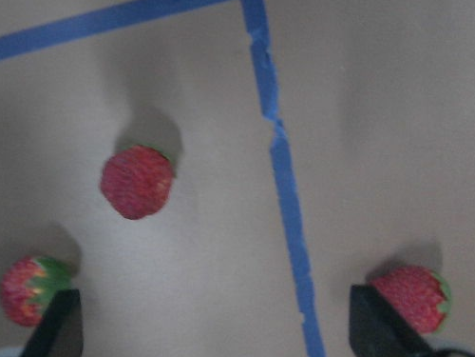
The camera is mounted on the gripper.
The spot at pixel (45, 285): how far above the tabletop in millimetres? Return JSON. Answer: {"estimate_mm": 23}
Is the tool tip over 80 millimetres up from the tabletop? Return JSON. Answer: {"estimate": false}
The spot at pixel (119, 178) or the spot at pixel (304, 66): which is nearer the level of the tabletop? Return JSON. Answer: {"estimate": "spot at pixel (304, 66)"}
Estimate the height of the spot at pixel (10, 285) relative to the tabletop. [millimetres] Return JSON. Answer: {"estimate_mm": 23}
